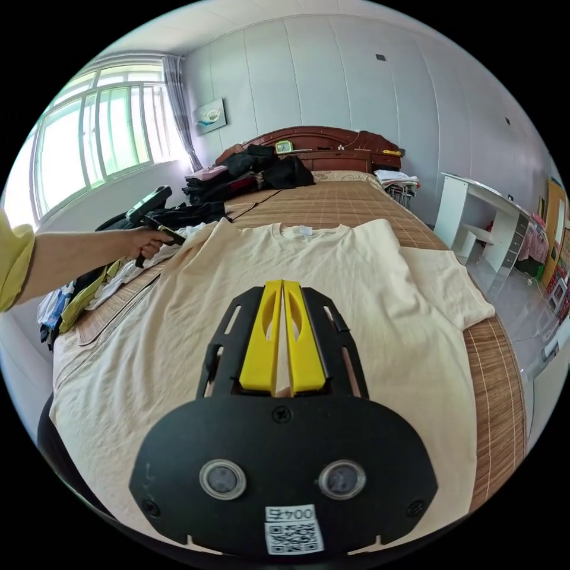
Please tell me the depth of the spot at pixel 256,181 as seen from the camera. I'd say 133.8 centimeters.
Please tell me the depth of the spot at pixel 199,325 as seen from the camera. I'd say 23.5 centimeters.
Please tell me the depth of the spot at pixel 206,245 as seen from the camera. I'd say 42.0 centimeters.
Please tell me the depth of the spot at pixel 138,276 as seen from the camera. I'd say 41.3 centimeters.
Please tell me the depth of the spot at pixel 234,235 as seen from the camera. I'd say 48.4 centimeters.
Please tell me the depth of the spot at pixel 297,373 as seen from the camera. I'd say 6.2 centimeters.
